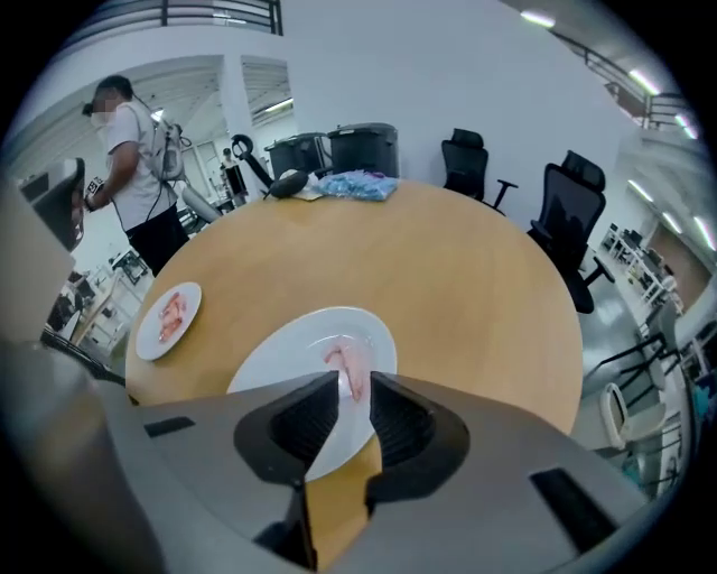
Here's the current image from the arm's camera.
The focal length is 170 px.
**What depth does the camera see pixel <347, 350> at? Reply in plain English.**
Its depth is about 0.152 m.

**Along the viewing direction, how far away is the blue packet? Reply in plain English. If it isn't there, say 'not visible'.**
It's about 0.444 m away.

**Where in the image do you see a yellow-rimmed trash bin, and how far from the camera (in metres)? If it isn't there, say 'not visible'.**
not visible

